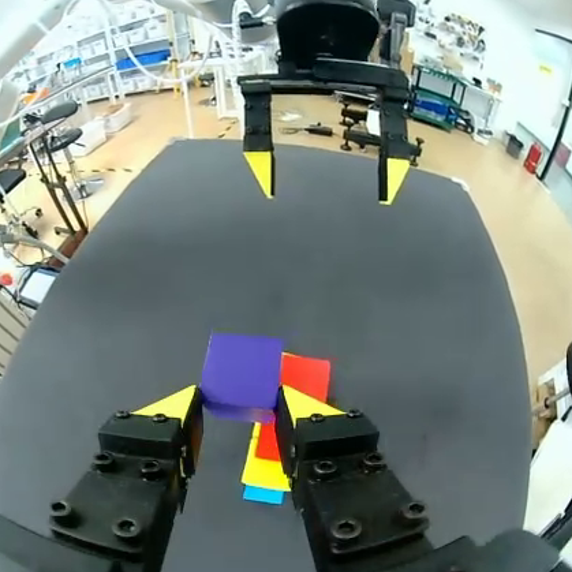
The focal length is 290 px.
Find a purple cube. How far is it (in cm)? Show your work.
Position in the image: (242, 363)
Edges: (202, 373), (279, 381)
Size in the image = sqrt((279 - 202)^2 + (381 - 373)^2) = 77 px
Real size ≈ 3.0 cm
Distance = focal length * real size / size in the image = 290 * 3.0 / 77 = 11.3 cm
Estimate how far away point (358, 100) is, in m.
2.831
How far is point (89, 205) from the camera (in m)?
1.809
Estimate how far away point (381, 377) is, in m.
0.263
